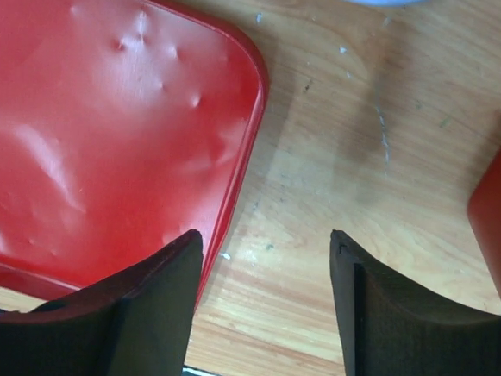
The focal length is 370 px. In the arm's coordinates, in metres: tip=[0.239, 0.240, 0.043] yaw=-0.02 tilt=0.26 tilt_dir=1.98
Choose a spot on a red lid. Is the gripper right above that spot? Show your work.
Red lid: pixel (65, 134)
Where the gripper would land: (273, 201)
Error right in the image ≈ -0.088 m
Error up in the image ≈ 0.031 m
Image right, in the arm's axes = (cos(yaw), sin(yaw)) = (cos(-0.02), sin(-0.02)) = (1.000, -0.020)
Image up, in the arm's axes = (-sin(yaw), cos(yaw)) = (0.020, 1.000)
Move = error right × image right + error up × image up = -0.088 × (1.000, -0.020) + 0.031 × (0.020, 1.000) = (-0.087, 0.033) m
Target = tip + move = (0.239, 0.240) + (-0.087, 0.033) = (0.152, 0.273) m
Length of the move = √((-0.087)² + 0.033²) = 0.093 m
Lined up (within 0.02 m)? 0.093 ≥ 0.02, so no
